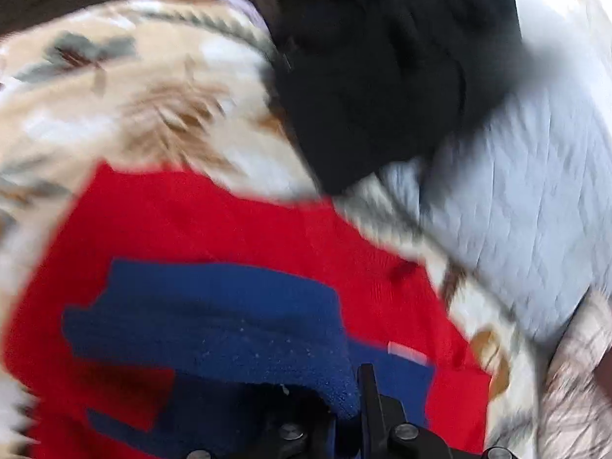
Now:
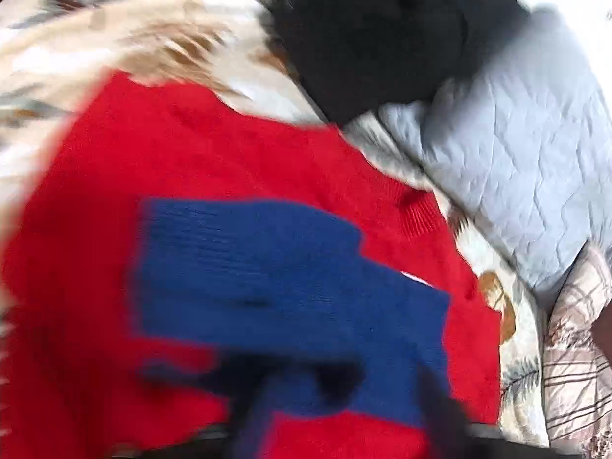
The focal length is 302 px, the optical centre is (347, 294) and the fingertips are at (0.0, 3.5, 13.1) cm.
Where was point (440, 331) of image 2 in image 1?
[423, 401]
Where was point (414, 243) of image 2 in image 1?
[403, 314]
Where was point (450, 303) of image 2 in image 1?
[434, 375]
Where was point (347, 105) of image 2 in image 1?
[344, 174]
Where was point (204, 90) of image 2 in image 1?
[197, 174]
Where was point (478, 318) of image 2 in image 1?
[464, 384]
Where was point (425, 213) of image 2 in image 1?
[414, 286]
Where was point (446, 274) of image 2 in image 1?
[433, 344]
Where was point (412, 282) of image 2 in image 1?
[397, 358]
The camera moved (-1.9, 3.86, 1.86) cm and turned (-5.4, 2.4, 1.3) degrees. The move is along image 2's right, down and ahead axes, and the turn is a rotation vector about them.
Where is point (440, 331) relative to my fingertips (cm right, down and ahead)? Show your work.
Same point in image 1: (423, 401)
Lens distortion: too large to triangulate
Depth by eye ≈ 24.6 cm
Right of the camera ≈ 7.8 cm
Down from the camera ≈ 3.2 cm
Offset = (right, down, depth) − fingertips = (7.8, 3.2, 24.6) − (0.0, 3.5, 13.1) = (7.8, -0.3, 11.5) cm
Would closing now pinch that exact spot? no
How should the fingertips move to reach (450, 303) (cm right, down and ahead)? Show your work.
Same point in image 1: (434, 375)
Lens distortion: small
Corrected for the turn = (434, 375) rotated by (5.4, -2.4, -1.3) degrees = (420, 343)
Shift in y = 343 − 303 = 40 px
Pixels from centre = 343 − 294 = 49 px
Depth = (focal length × move down − pixels from centre × move ahead) / shift = (302 × 3.86 − 49 × 1.86) / 40 = (1165.72 − 91.14) / 40 = 1074.58 / 40 = 26.9 cm
Right of the camera ≈ 9.6 cm
Down from the camera ≈ 0.9 cm
Offset = (right, down, depth) − fingertips = (9.6, 0.9, 26.9) − (0.0, 3.5, 13.1) = (9.6, -2.6, 13.8) cm
Would closing now pinch that exact spot? no
